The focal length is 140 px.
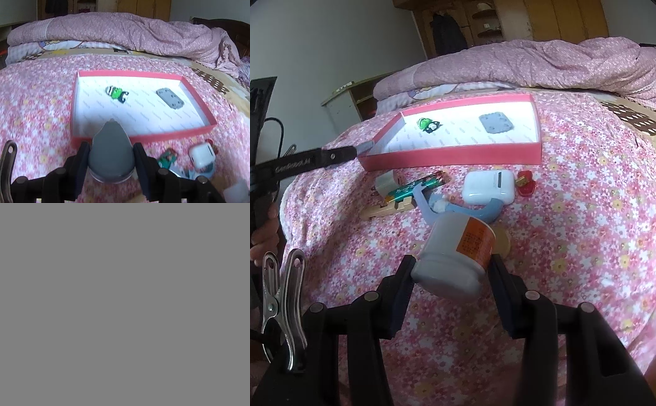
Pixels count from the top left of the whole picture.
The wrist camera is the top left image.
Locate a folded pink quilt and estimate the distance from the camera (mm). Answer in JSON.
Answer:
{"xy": [116, 32], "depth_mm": 686}

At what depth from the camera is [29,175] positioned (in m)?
0.137

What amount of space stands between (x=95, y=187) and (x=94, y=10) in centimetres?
315.5

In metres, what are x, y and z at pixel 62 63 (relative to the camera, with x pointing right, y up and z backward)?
(-0.217, 0.138, -0.432)

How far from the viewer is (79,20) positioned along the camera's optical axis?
65.9cm

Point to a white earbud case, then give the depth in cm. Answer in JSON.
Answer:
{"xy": [203, 155], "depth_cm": 19.4}

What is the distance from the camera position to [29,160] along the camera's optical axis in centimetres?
15.2

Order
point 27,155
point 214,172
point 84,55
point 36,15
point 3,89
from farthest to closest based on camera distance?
point 36,15 → point 84,55 → point 3,89 → point 214,172 → point 27,155

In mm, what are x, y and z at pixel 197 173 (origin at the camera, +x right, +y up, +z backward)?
(117, -108, -167)

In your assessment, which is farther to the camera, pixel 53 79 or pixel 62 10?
pixel 62 10

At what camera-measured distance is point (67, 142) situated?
191 millimetres

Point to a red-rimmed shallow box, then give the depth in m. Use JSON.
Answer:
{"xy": [149, 117], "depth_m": 0.257}

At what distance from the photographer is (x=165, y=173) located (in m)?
0.075

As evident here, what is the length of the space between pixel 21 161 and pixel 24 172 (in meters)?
0.020

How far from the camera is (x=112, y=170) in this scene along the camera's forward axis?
0.099m

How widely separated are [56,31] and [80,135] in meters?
0.668

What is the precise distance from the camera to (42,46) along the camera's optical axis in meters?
0.616

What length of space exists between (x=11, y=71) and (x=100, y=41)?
19.52 inches

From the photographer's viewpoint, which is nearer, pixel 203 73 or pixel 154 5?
pixel 203 73

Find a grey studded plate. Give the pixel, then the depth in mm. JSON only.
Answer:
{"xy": [170, 99], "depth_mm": 302}

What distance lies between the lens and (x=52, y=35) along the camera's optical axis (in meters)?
0.602
